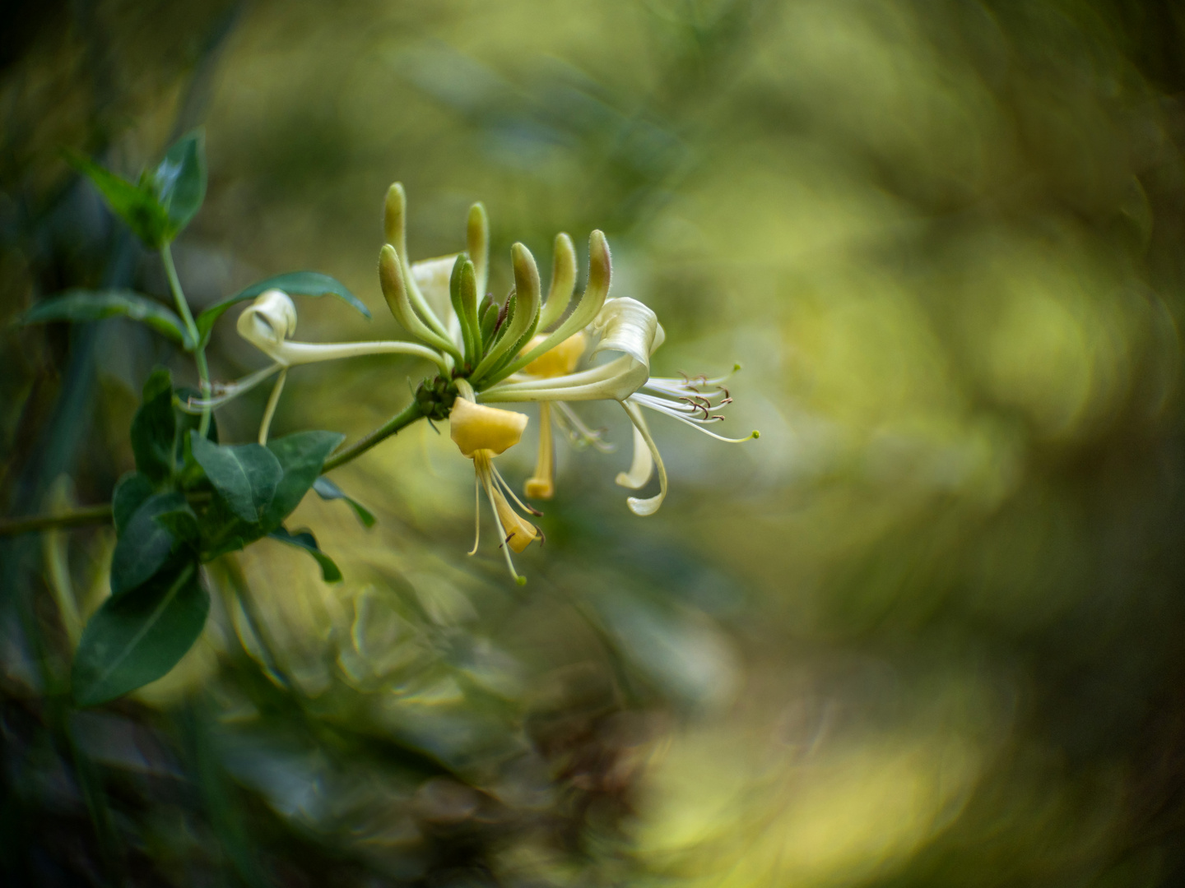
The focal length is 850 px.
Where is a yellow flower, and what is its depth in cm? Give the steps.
Pixel: (482, 450)
Endpoints: (463, 395), (525, 580)
Apparent size = √((525 - 463)² + (580 - 395)²) = 195 px
Actual size ≈ 3.0 cm
Distance = focal length × actual size / apparent size = 850 × 3.0 / 195 = 13.1 cm
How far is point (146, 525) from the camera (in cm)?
13.9
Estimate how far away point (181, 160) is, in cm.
17.1
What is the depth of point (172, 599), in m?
0.14
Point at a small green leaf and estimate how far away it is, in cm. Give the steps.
Pixel: (287, 285)
Endpoints: (198, 315), (342, 283)
Apparent size = √((342 - 198)² + (315 - 283)²) = 148 px
Actual size ≈ 2.7 cm
Distance = focal length × actual size / apparent size = 850 × 2.7 / 148 = 15.5 cm
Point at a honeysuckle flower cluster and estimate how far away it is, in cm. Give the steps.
Pixel: (506, 359)
Endpoints: (260, 298), (757, 435)
Apparent size = √((757 - 260)² + (435 - 298)²) = 516 px
Actual size ≈ 9.0 cm
Distance = focal length × actual size / apparent size = 850 × 9.0 / 516 = 14.8 cm
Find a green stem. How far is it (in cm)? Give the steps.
Pixel: (191, 330)
Endpoints: (167, 244), (205, 433)
Apparent size = √((205 - 167)² + (433 - 244)²) = 193 px
Actual size ≈ 3.6 cm
Distance = focal length × actual size / apparent size = 850 × 3.6 / 193 = 15.9 cm
